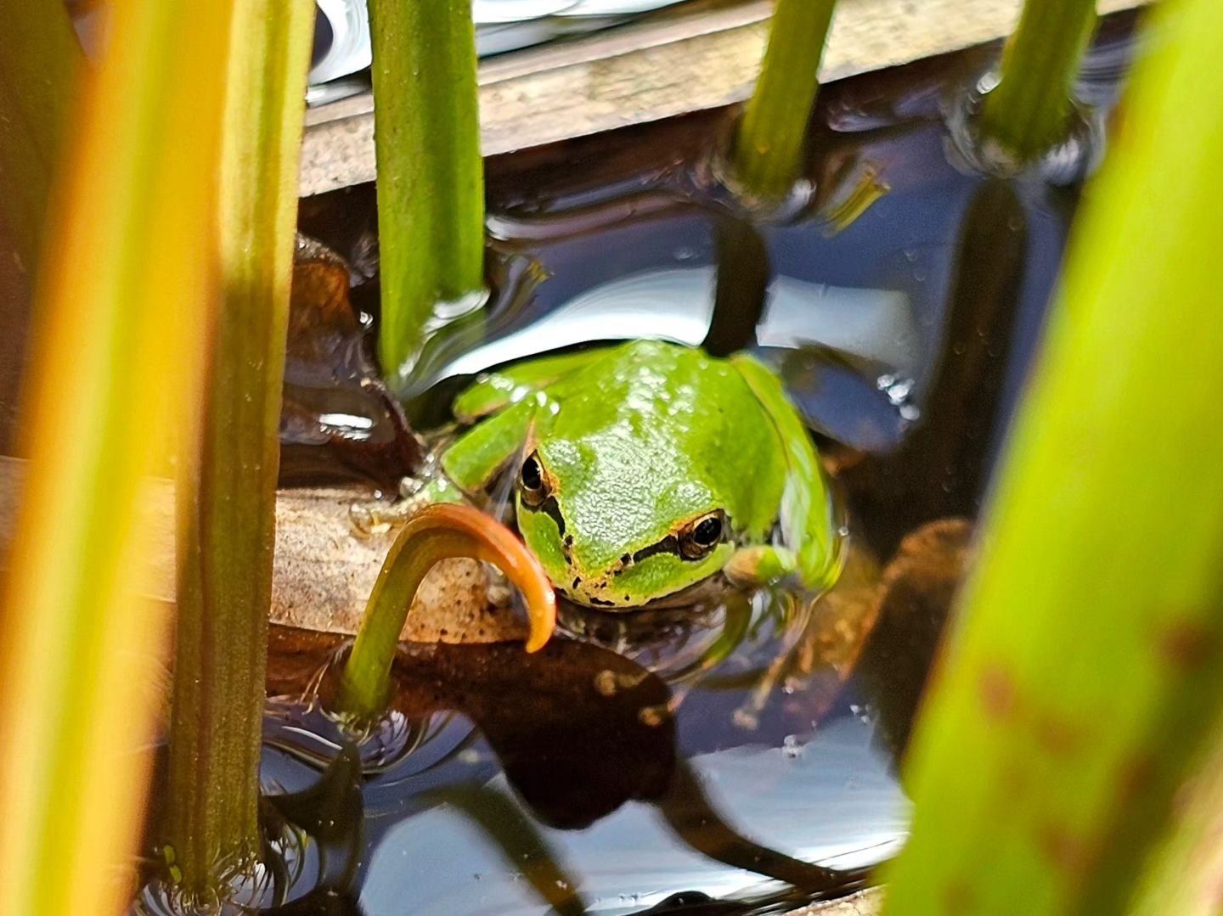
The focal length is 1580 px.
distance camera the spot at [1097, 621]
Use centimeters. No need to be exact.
6 cm, roughly.
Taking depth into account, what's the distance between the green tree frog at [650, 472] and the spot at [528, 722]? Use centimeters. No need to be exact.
They're about 2 cm apart.
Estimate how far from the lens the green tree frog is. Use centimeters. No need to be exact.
Close to 12 cm.
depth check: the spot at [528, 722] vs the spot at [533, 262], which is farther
It's the spot at [533, 262].
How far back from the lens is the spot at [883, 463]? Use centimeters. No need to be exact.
Depth: 13 cm.
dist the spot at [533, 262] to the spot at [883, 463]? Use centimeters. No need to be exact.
It's about 3 cm.
